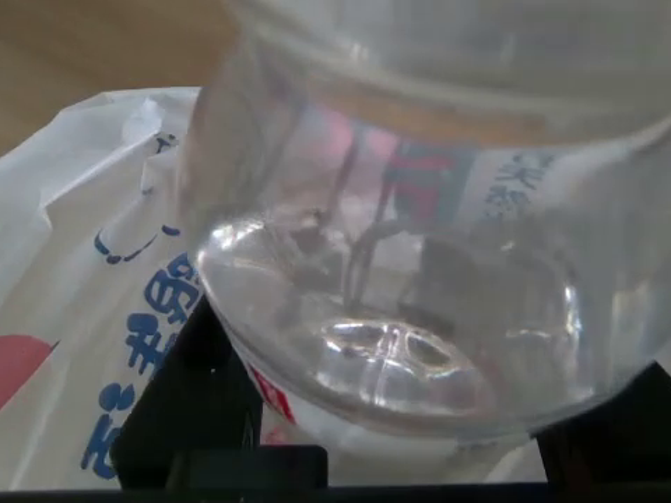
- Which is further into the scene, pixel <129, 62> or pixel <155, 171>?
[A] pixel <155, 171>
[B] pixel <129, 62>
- [B]
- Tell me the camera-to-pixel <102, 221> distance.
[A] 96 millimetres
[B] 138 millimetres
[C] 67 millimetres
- [B]
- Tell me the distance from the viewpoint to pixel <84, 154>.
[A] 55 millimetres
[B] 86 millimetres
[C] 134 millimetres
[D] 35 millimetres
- [C]
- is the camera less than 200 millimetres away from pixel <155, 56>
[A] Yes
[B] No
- [B]
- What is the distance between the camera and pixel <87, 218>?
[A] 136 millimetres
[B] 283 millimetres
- [A]
